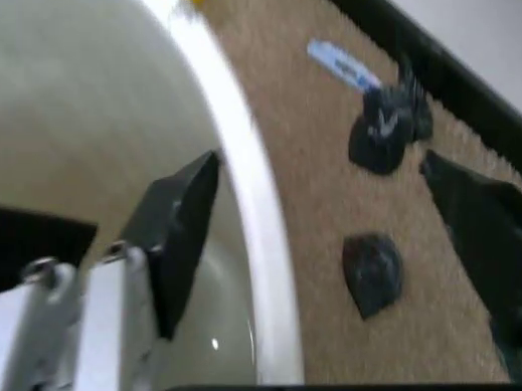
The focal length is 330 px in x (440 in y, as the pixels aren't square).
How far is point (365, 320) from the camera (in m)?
0.33
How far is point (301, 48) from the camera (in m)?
0.42
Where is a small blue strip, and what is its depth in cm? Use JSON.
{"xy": [343, 70], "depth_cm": 40.2}
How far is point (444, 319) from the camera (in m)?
0.32
